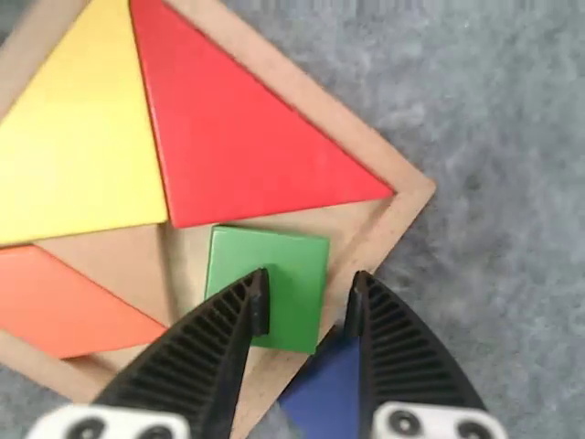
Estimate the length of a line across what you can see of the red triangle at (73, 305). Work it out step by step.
True size: about 2.6 cm
Opposite edges: (44, 351), (89, 280)
Size in pixels = sqrt((89 - 44)^2 + (351 - 280)^2) = 84 px
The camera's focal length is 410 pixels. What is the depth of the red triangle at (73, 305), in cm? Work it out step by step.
Distance from the camera = focal length * true size / size in pixels = 410 * 2.6 / 84 = 12.7 cm
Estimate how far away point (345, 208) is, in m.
0.14
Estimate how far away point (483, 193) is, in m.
0.15
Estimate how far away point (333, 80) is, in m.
0.14
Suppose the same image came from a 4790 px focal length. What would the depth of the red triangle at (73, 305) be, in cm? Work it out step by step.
Distance from the camera = focal length * true size / size in pixels = 4790 * 2.6 / 84 = 148.3 cm
